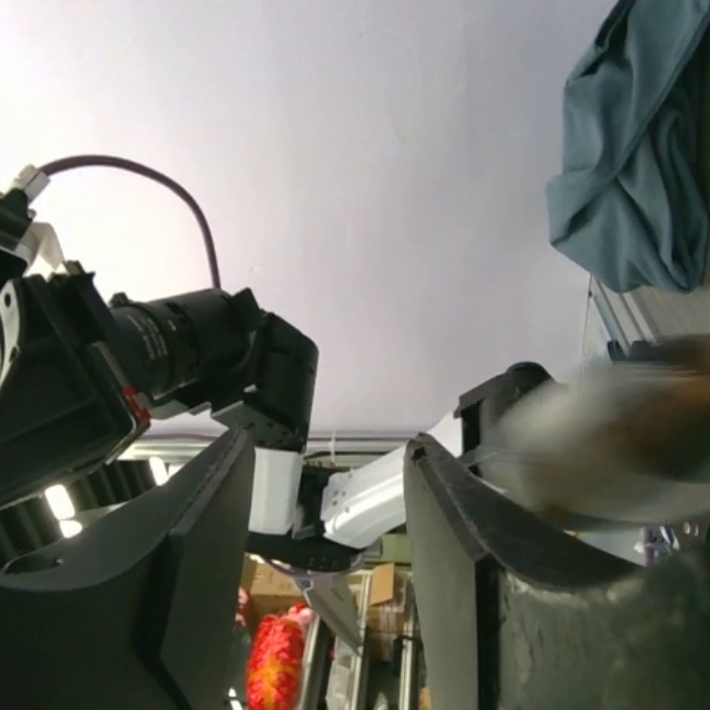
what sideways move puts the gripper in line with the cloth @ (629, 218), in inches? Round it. Right: 8 inches.
